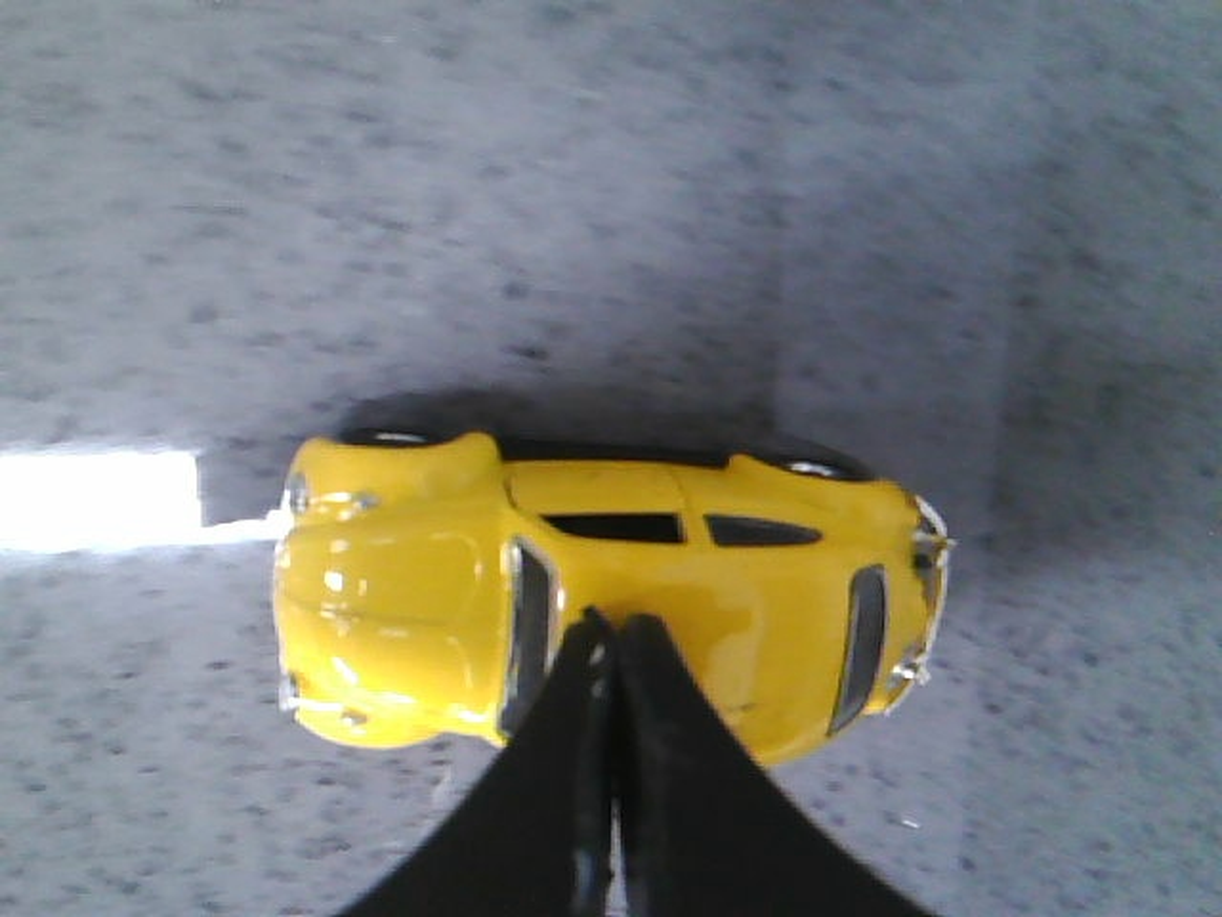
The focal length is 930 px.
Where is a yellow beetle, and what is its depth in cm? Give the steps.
Pixel: (440, 564)
Edge pixels: (273, 583), (939, 611)
Span in pixels = √((939 − 273)² + (611 − 583)²) = 667 px
Physical span ≈ 9.6 cm
Depth = focal length × physical span ÷ span in pixels = 930 × 9.6 ÷ 667 = 13.4 cm
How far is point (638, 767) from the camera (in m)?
0.086
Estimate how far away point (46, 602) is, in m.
0.150
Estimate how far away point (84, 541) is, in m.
0.149
